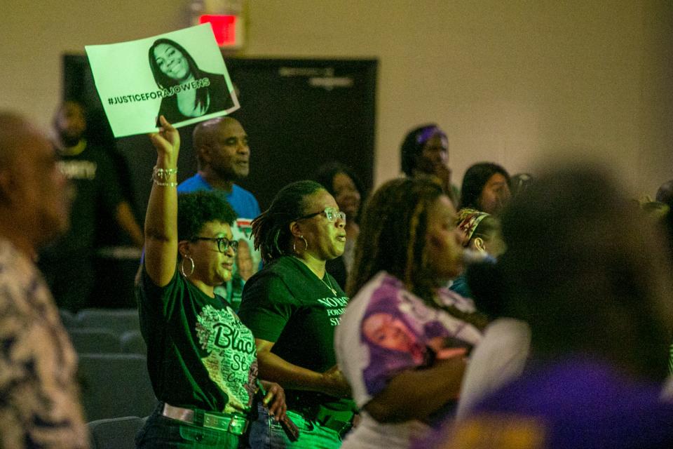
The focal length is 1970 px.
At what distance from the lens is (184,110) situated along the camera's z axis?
671 cm

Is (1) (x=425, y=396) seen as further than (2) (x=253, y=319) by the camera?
No

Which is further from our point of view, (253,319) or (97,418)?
(97,418)

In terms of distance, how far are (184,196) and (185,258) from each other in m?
0.29

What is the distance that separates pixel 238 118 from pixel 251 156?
350mm

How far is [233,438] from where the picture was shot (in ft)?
18.3

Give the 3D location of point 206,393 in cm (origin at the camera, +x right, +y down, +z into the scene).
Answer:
(-36, 47, 548)

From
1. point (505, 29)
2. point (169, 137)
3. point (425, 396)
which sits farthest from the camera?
point (505, 29)

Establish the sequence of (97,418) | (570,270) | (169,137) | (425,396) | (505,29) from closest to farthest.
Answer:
(570,270), (425,396), (169,137), (97,418), (505,29)

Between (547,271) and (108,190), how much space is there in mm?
13216

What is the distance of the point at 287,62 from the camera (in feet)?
53.7

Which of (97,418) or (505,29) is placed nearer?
(97,418)

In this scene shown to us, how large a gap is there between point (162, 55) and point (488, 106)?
959 cm

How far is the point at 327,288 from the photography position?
6.34 meters

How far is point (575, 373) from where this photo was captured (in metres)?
2.58

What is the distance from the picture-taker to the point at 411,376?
3930 millimetres

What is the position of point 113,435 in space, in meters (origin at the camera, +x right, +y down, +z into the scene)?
(-0.68, 0.65, 6.05)

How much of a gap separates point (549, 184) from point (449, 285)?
11.1 ft

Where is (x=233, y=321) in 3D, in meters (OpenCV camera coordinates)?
(-0.30, 0.28, 5.78)

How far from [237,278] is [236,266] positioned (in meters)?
0.05

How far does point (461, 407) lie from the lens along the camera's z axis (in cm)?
306

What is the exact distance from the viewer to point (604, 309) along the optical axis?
8.55 ft

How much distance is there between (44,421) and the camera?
3160 millimetres
